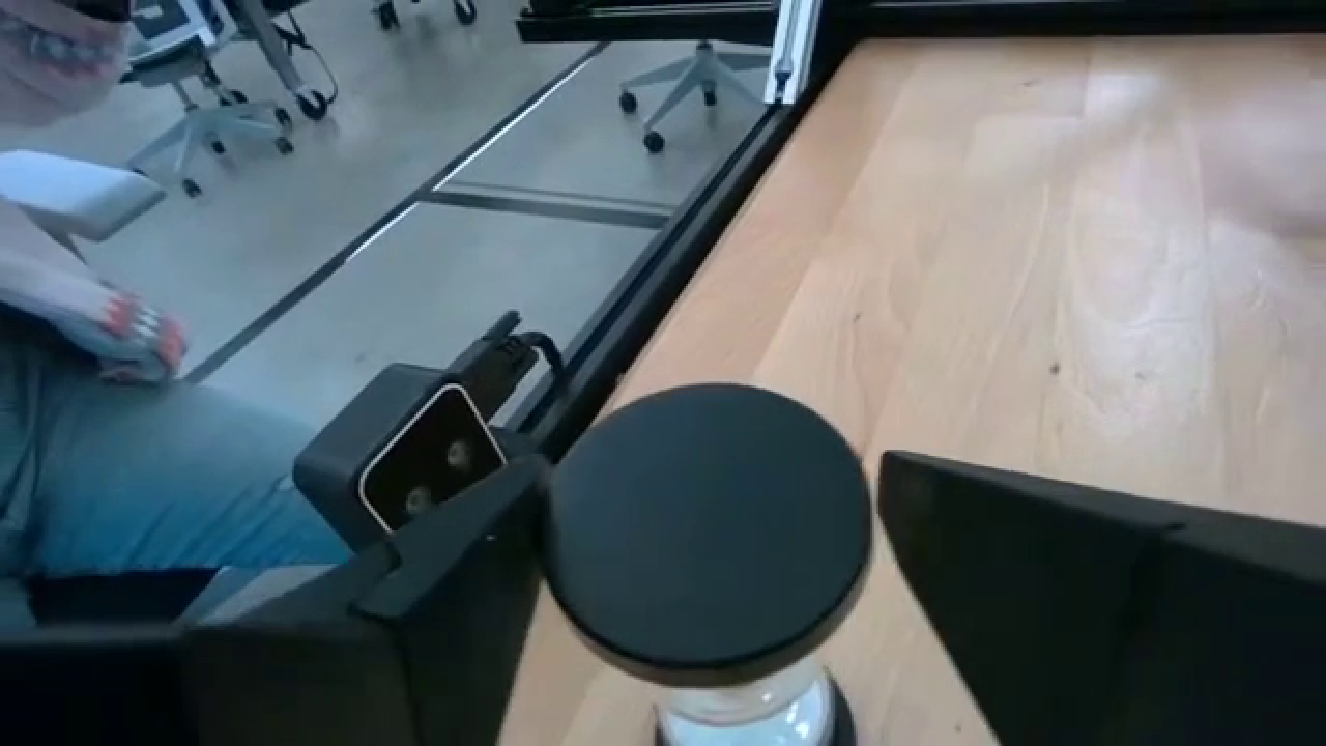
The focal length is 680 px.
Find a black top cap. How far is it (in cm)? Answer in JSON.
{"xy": [707, 529], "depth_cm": 8.8}
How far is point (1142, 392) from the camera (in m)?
0.213
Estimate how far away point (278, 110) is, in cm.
280.6
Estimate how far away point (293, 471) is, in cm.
17.9
